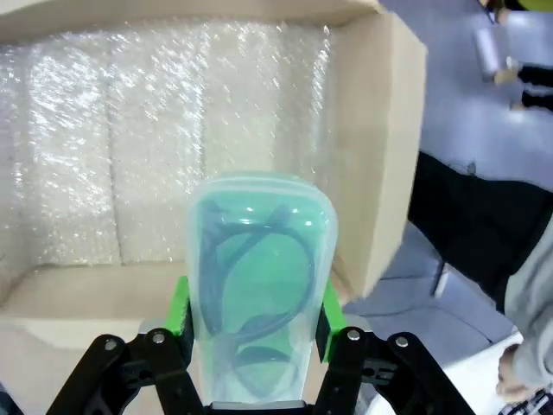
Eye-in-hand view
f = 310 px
**depth from camera for pixel (23, 356)**
roughly 0.322 metres

**what is distance between pixel (238, 230) and pixel (23, 356)**
roughly 0.474 metres

**Does pixel (239, 80) or pixel (163, 376) sit farther from the camera?**
pixel (239, 80)

**Camera distance of pixel (238, 230)?**
roughly 0.109 metres

**distance camera pixel (377, 157)**
roughly 0.238 metres

**Find the depth of pixel (98, 283).**
roughly 0.272 metres

**Camera distance of pixel (48, 234)?**
roughly 0.274 metres

